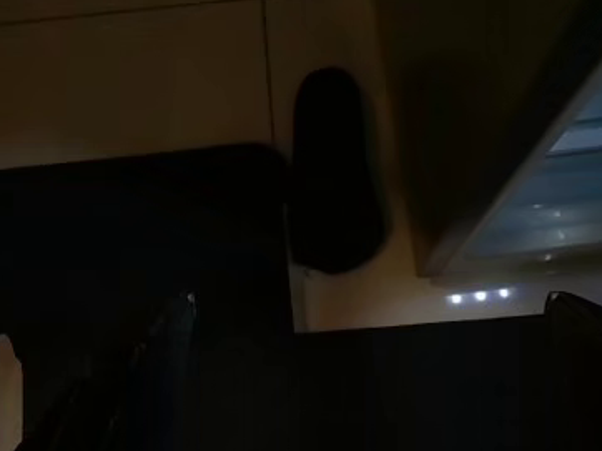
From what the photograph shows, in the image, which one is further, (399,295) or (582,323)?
(399,295)

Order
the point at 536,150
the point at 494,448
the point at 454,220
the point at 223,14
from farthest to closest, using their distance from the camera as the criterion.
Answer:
the point at 223,14, the point at 494,448, the point at 454,220, the point at 536,150

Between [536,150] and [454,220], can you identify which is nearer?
[536,150]

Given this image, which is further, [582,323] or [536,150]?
[536,150]

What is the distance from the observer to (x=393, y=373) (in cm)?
63.5

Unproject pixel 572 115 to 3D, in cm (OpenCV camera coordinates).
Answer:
(11.8, -4.8, 28.7)

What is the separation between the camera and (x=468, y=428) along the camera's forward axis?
2.027 feet

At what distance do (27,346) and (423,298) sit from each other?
0.39m

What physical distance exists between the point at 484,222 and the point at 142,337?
1.272ft

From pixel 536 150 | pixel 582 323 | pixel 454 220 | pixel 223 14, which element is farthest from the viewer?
pixel 223 14

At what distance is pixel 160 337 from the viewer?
94 mm

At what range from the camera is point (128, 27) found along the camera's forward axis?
76.1cm

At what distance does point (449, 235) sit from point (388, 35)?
26.5cm

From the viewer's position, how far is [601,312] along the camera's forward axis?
0.314 feet

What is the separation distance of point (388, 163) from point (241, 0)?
0.822 feet

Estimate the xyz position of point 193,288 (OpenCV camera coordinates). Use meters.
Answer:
(-0.106, 0.063, 0.675)

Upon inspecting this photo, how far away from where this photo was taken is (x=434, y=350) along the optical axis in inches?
25.10

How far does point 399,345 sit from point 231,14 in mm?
402

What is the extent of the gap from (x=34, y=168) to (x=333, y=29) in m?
0.35

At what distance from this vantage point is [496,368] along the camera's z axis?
62.8 cm

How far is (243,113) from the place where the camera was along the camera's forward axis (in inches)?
28.36

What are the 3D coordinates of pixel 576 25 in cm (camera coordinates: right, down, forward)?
(9.1, -6.6, 21.9)

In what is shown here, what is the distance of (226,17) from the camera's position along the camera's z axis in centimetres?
75.1
